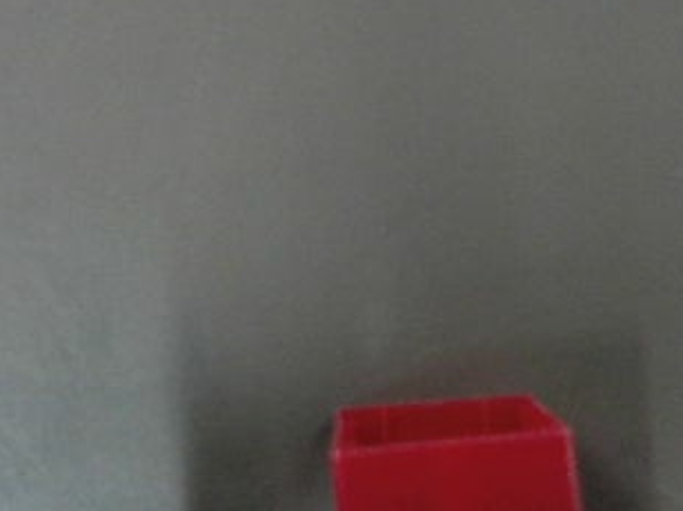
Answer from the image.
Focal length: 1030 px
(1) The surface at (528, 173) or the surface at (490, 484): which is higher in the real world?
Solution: The surface at (490, 484).
